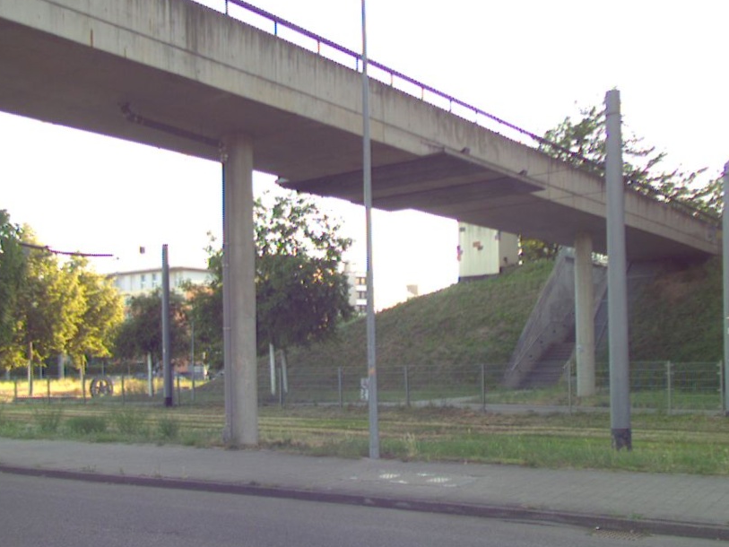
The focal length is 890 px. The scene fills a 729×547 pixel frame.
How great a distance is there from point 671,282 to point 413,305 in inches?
500

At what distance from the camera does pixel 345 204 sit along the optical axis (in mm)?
25062

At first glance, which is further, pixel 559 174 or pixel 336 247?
pixel 336 247

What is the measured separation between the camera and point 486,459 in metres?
13.5

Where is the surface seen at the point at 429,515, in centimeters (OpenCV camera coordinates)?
(73, 263, 997)

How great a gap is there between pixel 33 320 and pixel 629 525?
160ft

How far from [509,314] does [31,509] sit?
1359 inches

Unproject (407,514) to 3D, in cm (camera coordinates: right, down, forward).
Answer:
(47, 260, 988)

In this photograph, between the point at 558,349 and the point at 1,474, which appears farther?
the point at 558,349

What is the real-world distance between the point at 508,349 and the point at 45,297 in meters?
27.9

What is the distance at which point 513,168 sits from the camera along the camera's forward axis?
79.2 feet

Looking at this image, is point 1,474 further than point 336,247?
No

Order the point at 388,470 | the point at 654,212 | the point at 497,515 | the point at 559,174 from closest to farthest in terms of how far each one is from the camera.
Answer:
the point at 497,515
the point at 388,470
the point at 559,174
the point at 654,212

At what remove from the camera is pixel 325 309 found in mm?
33238

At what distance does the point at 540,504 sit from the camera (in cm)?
995

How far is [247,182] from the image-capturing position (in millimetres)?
17469

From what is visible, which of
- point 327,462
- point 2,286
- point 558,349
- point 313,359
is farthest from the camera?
point 313,359

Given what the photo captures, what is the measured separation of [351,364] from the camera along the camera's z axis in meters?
43.2

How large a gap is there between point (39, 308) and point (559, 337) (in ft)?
100

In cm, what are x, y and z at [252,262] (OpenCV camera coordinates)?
(-219, -21, 1740)

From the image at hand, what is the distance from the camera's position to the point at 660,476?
39.2 feet

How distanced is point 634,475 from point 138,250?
22958 millimetres

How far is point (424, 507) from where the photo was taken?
33.3 ft
